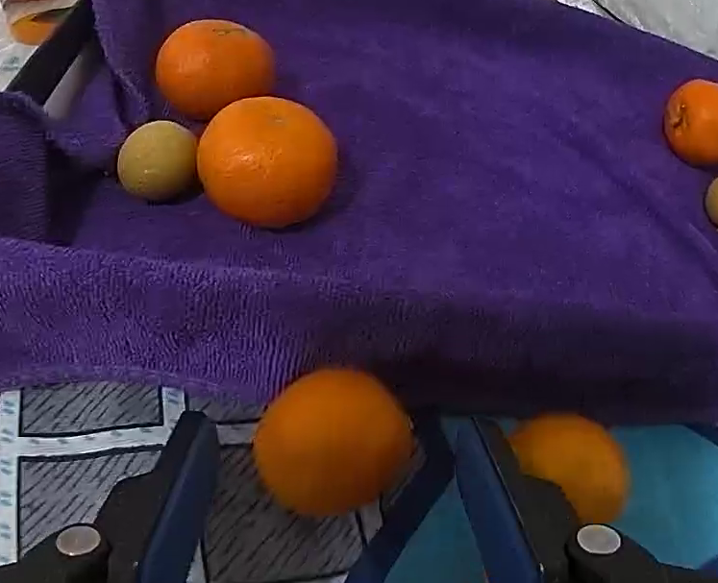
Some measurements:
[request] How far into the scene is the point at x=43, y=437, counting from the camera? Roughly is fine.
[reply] 12 cm.
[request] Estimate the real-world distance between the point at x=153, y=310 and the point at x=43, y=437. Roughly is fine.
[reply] 4 cm.
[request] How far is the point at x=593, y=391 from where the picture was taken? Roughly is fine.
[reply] 14 cm.
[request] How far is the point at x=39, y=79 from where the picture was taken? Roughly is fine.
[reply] 16 cm.
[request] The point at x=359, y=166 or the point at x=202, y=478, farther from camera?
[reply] The point at x=359, y=166.
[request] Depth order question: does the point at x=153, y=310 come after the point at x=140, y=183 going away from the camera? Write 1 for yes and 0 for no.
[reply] 0
